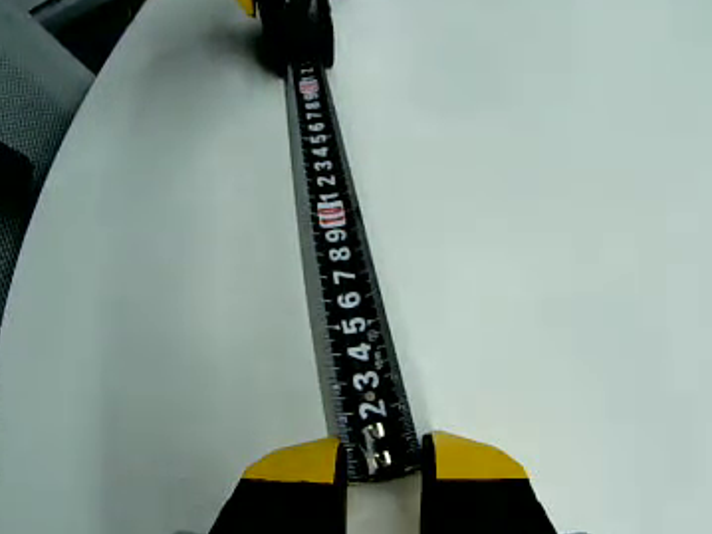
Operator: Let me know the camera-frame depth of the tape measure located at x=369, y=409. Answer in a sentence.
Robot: The photo places the tape measure located at x=369, y=409 at a depth of 12.1 cm.
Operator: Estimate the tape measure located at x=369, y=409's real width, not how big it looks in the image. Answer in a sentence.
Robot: The breadth of the tape measure located at x=369, y=409 is about 2.5 cm.
